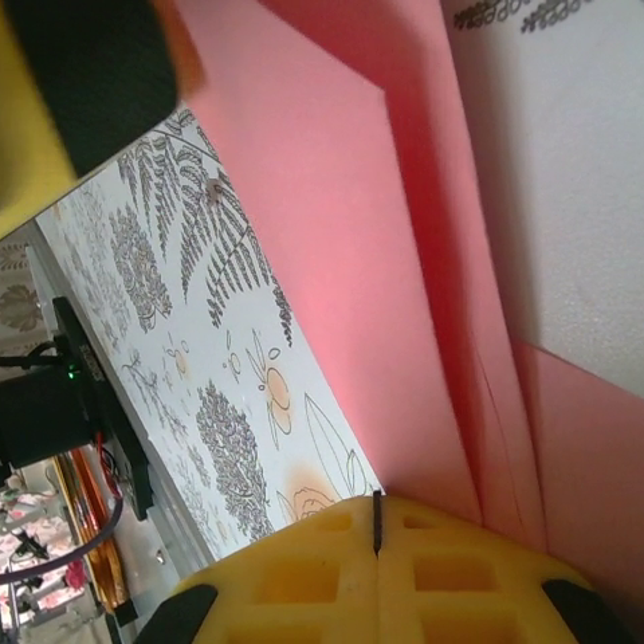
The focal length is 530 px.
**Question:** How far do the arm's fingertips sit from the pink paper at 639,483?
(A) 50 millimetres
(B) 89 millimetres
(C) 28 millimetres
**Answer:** A

